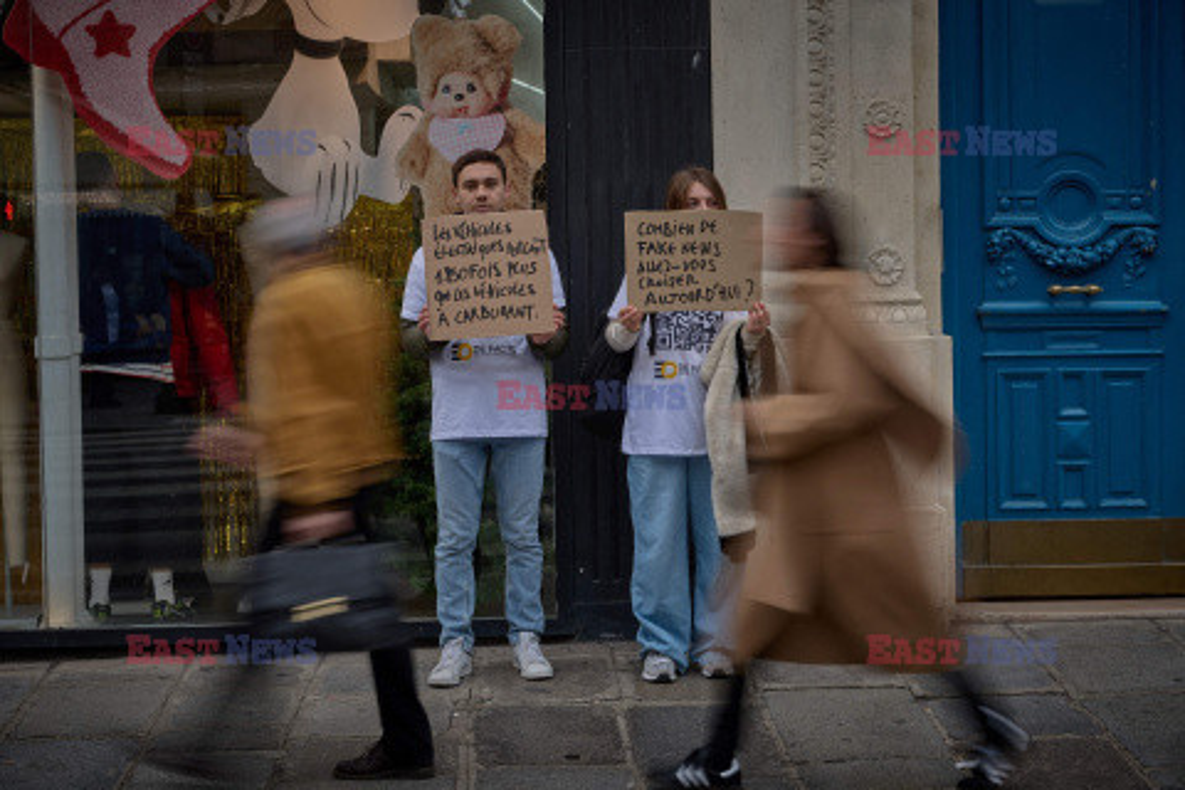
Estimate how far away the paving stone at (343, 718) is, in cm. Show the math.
Endpoints: (296, 718), (379, 721)
Physical size: about 31.3 cm
Size in pixels = sqrt((379 - 296)^2 + (721 - 718)^2) = 83 px
Focal length: about 1470 px
Depth = focal length * physical size / size in pixels = 1470 * 31.3 / 83 = 554.3 cm
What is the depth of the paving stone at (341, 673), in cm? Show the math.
Endpoints: (317, 674), (372, 674)
Physical size: about 23.1 cm
Size in pixels = 372 - 317 = 55 px
Depth = focal length * physical size / size in pixels = 1470 * 23.1 / 55 = 617.4 cm
